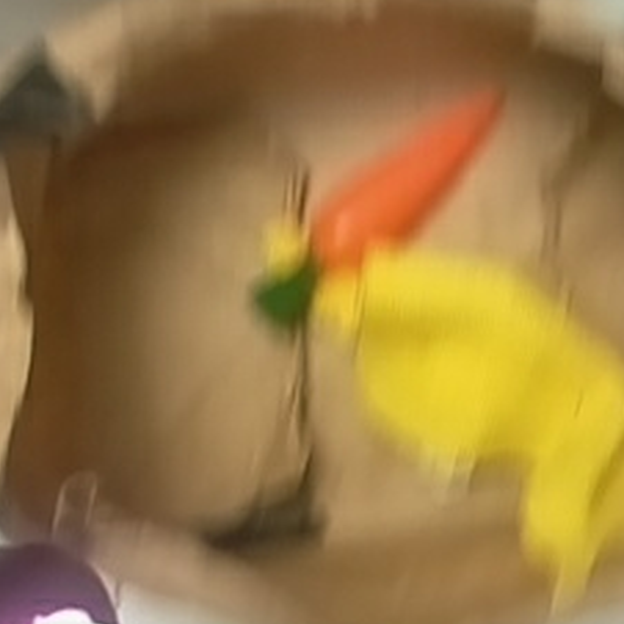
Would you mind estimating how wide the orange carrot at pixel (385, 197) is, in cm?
3.0 cm
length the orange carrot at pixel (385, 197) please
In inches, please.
3.5 in
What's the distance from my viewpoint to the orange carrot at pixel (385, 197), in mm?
362 mm
